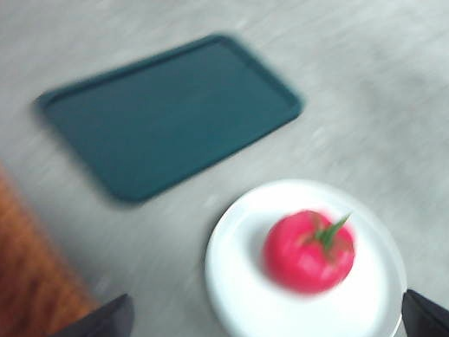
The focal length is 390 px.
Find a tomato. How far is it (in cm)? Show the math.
Location: (308, 250)
Opposite edges: (263, 252), (354, 252)
Apparent size = 354 - 263 = 91 px
True size: about 8.0 cm
Distance from the camera = focal length * true size / apparent size = 390 * 8.0 / 91 = 34.3 cm
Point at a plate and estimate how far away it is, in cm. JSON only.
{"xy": [328, 333], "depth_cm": 34.8}
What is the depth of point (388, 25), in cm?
65.0
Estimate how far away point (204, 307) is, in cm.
33.8
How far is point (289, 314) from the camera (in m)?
0.349
